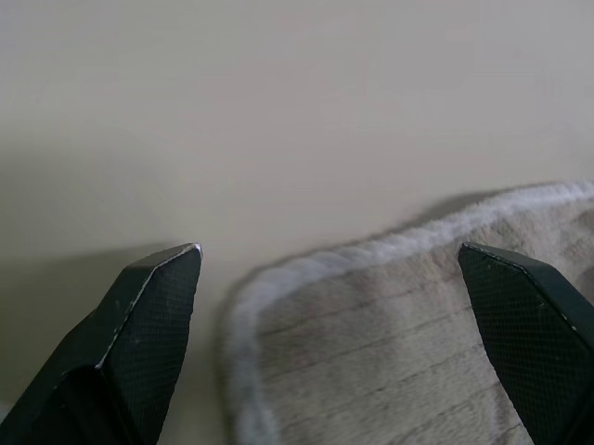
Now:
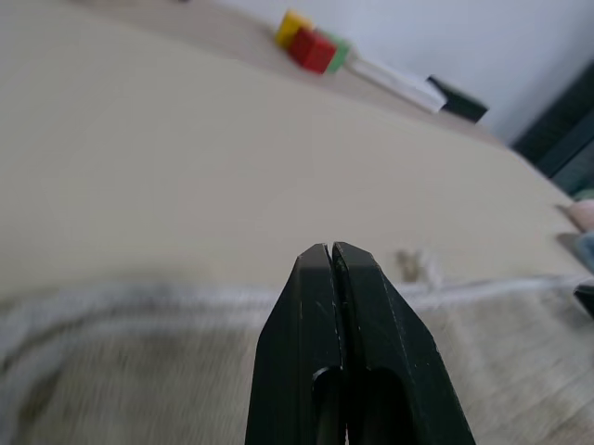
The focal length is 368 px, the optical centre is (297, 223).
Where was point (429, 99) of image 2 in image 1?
out of view
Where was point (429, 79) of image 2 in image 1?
out of view
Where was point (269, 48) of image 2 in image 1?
out of view
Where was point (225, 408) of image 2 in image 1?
[403, 294]
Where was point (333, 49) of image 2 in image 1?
out of view
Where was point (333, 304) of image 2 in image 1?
on the gripper
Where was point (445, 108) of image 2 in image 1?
out of view
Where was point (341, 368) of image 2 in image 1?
on the gripper
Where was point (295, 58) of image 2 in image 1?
out of view
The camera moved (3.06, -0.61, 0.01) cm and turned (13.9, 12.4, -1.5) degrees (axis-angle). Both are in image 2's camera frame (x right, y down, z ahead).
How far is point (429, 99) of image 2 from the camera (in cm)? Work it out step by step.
In image 1: out of view, so can't triangulate
Depth by eye ≈ 63.0 cm
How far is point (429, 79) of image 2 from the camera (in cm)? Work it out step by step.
In image 1: out of view, so can't triangulate
Depth by eye ≈ 69.6 cm
